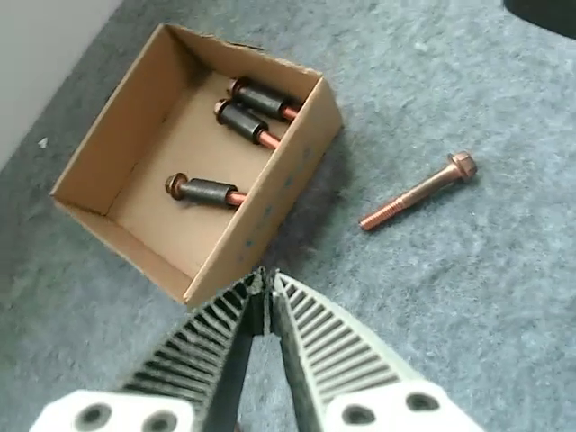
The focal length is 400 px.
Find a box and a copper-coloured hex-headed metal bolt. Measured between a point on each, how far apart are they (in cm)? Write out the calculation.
Box: pixel (157, 130), depth ≈ 34.0 cm
Copper-coloured hex-headed metal bolt: pixel (463, 168), depth ≈ 23.2 cm
Gap in the image plane ≈ 21.4 cm
Depth gap = 34.0 - 23.2 = 10.8 cm
Total distance = √(gap in the image plane² + depth gap²) = √(21.4² + 10.8²) = 24.0 cm
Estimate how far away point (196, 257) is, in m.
0.294
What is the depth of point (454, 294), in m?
0.229
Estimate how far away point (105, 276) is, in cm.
32.2
